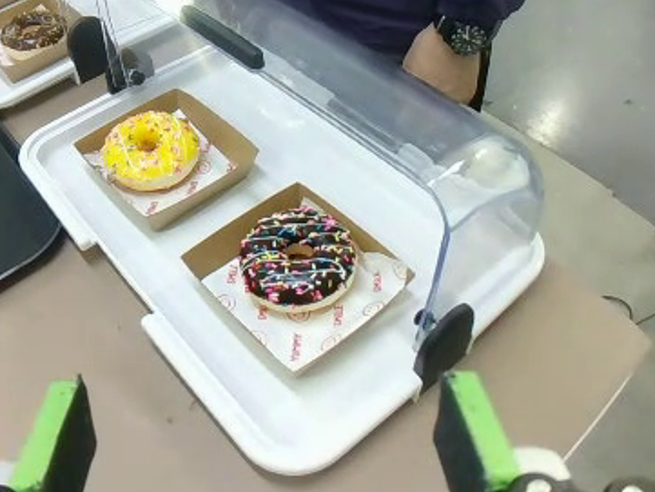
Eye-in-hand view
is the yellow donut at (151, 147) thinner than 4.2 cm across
no
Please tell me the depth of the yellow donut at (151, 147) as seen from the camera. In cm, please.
About 63.6 cm.
